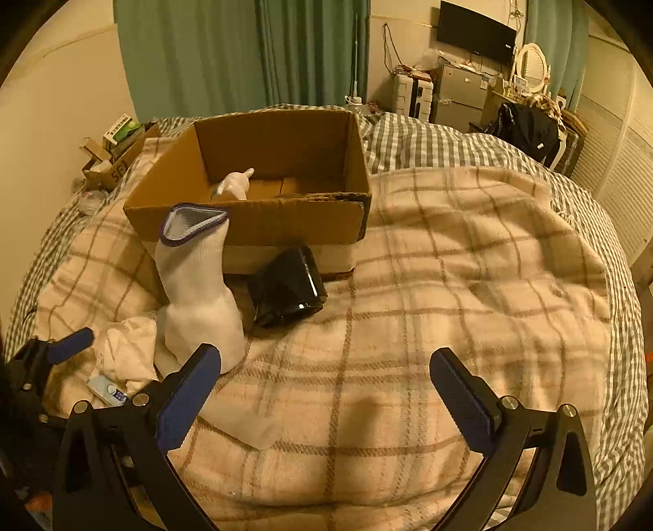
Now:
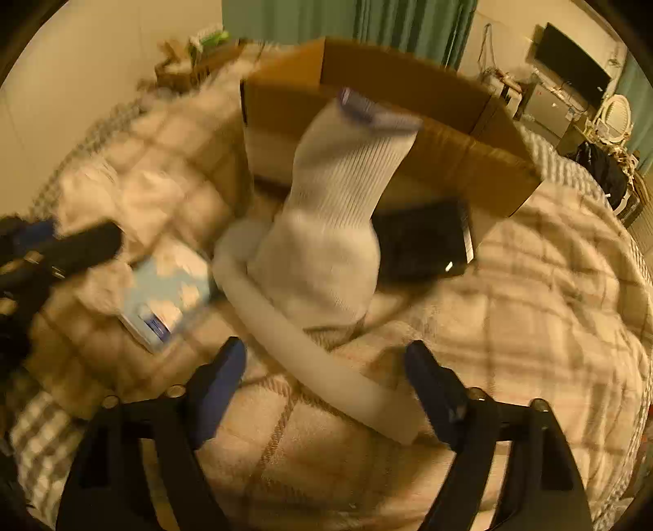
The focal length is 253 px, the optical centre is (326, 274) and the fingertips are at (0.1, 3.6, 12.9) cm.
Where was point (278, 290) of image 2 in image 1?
[182, 357]
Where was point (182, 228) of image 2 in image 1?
[126, 323]
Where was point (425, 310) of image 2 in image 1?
[278, 346]
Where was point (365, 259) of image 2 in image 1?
[218, 325]
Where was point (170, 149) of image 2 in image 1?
[103, 260]
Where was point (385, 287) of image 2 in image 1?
[262, 333]
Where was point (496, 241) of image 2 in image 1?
[375, 257]
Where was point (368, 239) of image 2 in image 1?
[217, 310]
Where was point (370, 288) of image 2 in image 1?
[235, 342]
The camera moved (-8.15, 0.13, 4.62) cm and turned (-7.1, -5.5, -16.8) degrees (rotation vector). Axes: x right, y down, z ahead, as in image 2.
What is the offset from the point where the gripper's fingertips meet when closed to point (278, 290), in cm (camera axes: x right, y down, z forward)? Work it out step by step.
Match in image 1: (182, 357)
Lens distortion: too large to triangulate
Estimated depth ≈ 13.2 cm
Right of the camera = (x − centre x) × depth ÷ focal length = (278 − 326) × 13.2 ÷ 253 = -2.5 cm
Down from the camera = (y − centre y) × depth ÷ focal length = (290 − 274) × 13.2 ÷ 253 = 0.8 cm
From the fingertips = (right, down, depth) − fingertips = (-2.5, 0.8, 13.2) − (0.1, 3.6, 12.9) = (-2.6, -2.8, 0.3) cm
Would the fingertips close on that exact spot? no
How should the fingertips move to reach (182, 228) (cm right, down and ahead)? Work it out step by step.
Match in image 1: (126, 323)
Lens distortion: too large to triangulate
Estimated depth ≈ 17.7 cm
Right of the camera ≈ -11.6 cm
Down from the camera ≈ -3.7 cm
From the fingertips = (right, down, depth) − fingertips = (-11.6, -3.7, 17.7) − (0.1, 3.6, 12.9) = (-11.7, -7.3, 4.8) cm
Would the fingertips close on that exact spot? no
